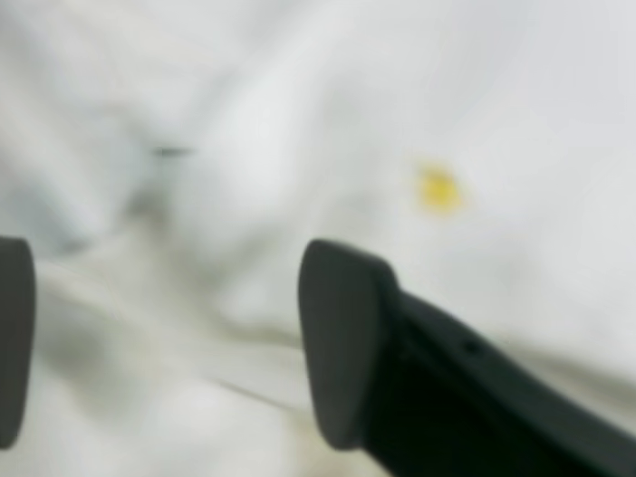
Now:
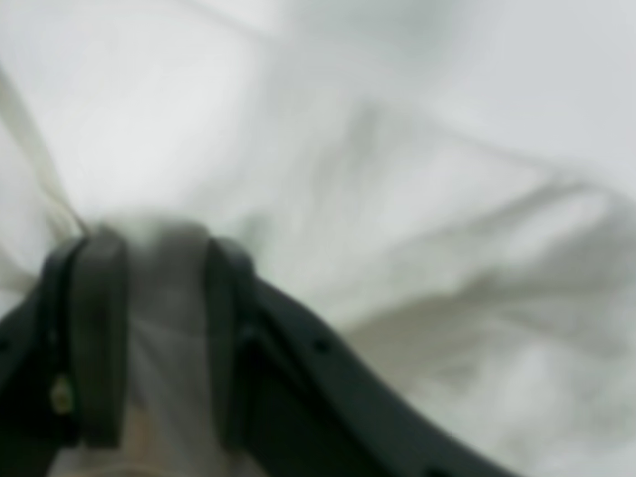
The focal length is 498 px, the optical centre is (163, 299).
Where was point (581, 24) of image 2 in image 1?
out of view
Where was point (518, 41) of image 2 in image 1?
out of view
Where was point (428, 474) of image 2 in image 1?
on the gripper
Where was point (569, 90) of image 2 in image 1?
out of view
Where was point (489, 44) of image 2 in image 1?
out of view
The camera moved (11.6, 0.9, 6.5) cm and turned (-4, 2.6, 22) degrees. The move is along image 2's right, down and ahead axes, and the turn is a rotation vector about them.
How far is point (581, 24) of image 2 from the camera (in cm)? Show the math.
In image 1: out of view, so can't triangulate
Depth by eye ≈ 13.3 cm
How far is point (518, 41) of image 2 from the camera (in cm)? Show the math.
In image 1: out of view, so can't triangulate
Depth by eye ≈ 13.4 cm
